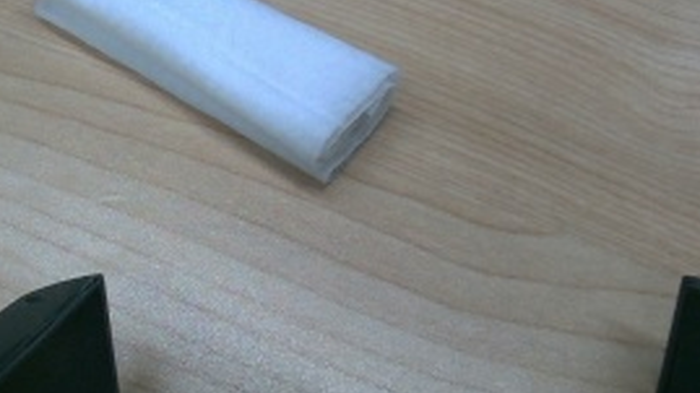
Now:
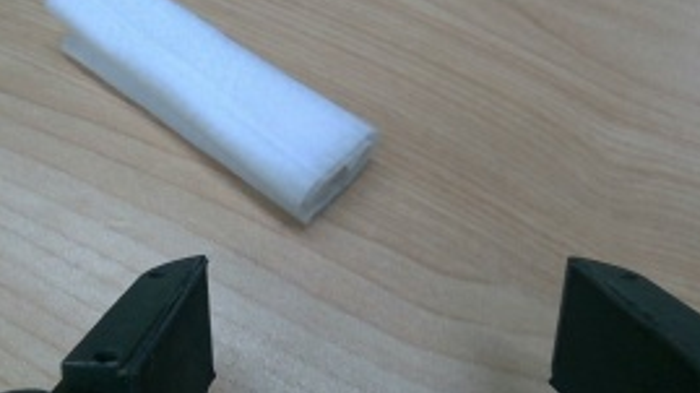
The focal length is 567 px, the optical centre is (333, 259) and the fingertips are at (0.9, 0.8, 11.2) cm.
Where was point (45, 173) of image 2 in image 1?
[25, 149]
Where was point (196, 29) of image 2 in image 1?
out of view
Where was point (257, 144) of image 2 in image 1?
[262, 94]
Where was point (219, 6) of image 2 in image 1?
out of view
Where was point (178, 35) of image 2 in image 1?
out of view
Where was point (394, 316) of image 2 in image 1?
[436, 279]
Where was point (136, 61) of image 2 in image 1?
[117, 13]
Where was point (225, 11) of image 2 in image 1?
out of view
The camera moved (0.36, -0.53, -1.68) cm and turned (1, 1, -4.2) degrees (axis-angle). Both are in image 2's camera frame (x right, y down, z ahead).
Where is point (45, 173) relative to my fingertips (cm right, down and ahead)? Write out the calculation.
Match in image 1: (25, 149)
Lens distortion: small
Corrected for the turn = (25, 149) rotated by (-1, -1, 4.2) degrees = (22, 136)
Disparity in y = 136 - 173 = -37 px
Pixels from centre = 136 - 259 = -123 px
Depth = (focal length * move down - pixels from centre * move ahead) / disparity = (567 * (-0.53) - (-123) * (-1.68)) / (-37) = (-300.51 - 206.64) / (-37) = -507.15 / (-37) = 13.7 cm
Right of the camera = (x - centre x) * depth / focal length = (45 - 333) * 13.7 / 567 = -7.0 cm
Down from the camera = (y - centre y) * depth / focal length = (173 - 259) * 13.7 / 567 = -2.1 cm
From the fingertips = (right, down, depth) - fingertips = (-7.0, -2.1, 13.7) - (0.9, 0.8, 11.2) = (-7.9, -2.9, 2.5) cm
Between the fingers? no
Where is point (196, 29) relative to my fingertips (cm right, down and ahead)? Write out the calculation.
Match in image 1: out of view, so can't triangulate
Estimated depth ≈ 13.9 cm
Right of the camera = (x - centre x) * depth / focal length = (196 - 333) * 13.9 / 567 = -3.4 cm
Down from the camera = (y - centre y) * depth / focal length = (29 - 259) * 13.9 / 567 = -5.6 cm
From the fingertips = (right, down, depth) - fingertips = (-3.4, -5.6, 13.9) - (0.9, 0.8, 11.2) = (-4.3, -6.4, 2.7) cm
Between the fingers? no
